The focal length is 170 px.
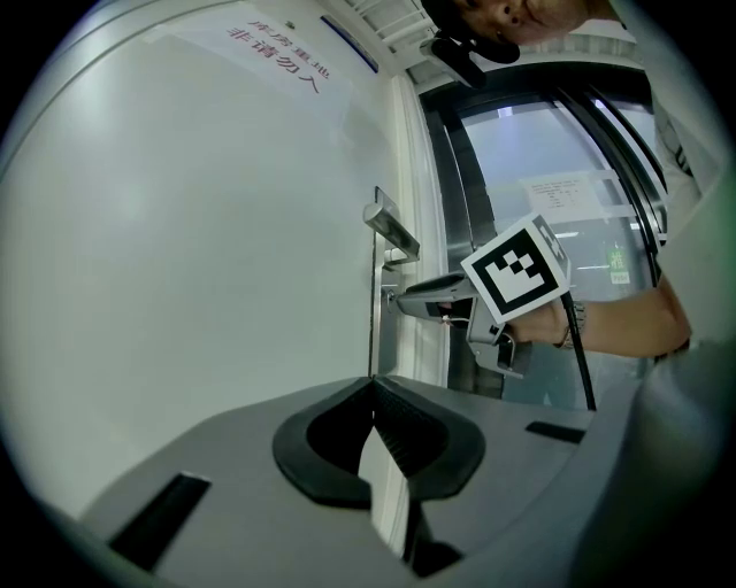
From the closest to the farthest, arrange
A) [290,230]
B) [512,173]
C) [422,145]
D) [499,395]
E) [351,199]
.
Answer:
[290,230], [351,199], [422,145], [499,395], [512,173]

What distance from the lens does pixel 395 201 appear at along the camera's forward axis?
332 mm

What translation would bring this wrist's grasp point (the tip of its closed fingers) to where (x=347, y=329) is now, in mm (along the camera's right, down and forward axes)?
(-34, -7, 103)

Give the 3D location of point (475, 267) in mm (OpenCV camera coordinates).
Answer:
(88, -21, 128)

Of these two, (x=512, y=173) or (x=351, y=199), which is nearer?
(x=351, y=199)

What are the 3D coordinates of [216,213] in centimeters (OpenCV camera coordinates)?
(-12.0, -6.3, 10.4)

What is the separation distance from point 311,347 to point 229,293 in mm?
93

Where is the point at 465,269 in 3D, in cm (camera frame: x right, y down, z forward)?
(8.2, -2.0, 13.5)

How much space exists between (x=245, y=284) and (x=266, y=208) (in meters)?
0.07

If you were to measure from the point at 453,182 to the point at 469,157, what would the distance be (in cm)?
22.5

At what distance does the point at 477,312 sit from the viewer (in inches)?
5.74

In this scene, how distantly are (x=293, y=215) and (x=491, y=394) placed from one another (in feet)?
2.51

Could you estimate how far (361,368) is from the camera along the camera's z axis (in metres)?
0.23

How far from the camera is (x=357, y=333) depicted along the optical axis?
22.6cm

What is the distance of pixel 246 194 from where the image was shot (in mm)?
123

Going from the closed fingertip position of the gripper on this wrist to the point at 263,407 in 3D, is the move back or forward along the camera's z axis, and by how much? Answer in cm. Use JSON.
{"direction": "back", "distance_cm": 4.7}

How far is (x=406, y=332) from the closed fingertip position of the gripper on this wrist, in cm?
20.2

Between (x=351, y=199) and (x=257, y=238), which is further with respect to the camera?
(x=351, y=199)

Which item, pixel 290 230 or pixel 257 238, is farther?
pixel 290 230

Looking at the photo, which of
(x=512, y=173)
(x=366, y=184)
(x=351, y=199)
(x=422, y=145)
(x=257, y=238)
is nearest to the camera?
(x=257, y=238)

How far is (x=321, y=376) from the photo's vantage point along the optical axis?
176 millimetres

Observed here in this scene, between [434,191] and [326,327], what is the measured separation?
44.1cm

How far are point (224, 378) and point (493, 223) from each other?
2.827 ft

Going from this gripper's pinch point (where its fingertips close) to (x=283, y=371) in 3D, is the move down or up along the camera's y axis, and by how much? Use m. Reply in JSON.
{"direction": "down", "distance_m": 0.020}

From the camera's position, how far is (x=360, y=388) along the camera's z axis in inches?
3.52

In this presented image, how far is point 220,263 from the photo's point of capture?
0.356 feet

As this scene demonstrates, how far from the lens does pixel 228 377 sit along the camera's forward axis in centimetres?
10.5
